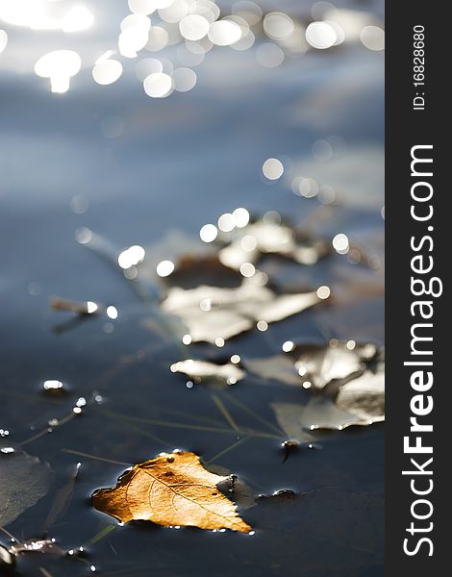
The small stick in water seen at (74, 306) vs the yellow autumn leaf seen at (171, 495), which is nearer the lens?
Options: the yellow autumn leaf | the small stick in water
the yellow autumn leaf

